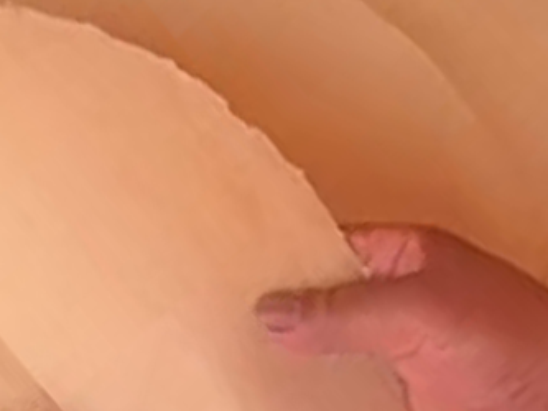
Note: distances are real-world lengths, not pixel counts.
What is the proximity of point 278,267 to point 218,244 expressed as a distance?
0.02 m

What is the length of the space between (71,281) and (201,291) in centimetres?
4.9

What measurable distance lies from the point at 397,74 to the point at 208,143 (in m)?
0.15

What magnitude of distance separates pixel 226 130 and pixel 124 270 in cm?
5.9

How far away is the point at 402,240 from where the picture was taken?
1.434 ft

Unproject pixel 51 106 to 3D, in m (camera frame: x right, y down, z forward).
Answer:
(-0.077, -0.034, 0.436)

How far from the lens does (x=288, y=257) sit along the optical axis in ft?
1.43

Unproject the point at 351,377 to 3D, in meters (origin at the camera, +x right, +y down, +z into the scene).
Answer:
(0.026, 0.059, 0.432)

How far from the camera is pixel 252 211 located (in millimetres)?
434

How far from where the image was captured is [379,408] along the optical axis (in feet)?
1.42

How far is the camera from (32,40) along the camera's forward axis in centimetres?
44.1

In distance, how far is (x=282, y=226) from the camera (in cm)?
43.5

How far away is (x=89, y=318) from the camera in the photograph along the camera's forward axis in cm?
44.4

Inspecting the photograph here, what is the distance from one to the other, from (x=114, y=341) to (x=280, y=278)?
6.3 centimetres

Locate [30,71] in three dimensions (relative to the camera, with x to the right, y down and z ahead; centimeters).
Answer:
(-8.5, -4.7, 43.8)

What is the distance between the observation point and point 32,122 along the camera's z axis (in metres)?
0.44

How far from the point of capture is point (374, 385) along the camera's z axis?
43.3cm

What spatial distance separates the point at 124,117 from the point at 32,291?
7.6 cm
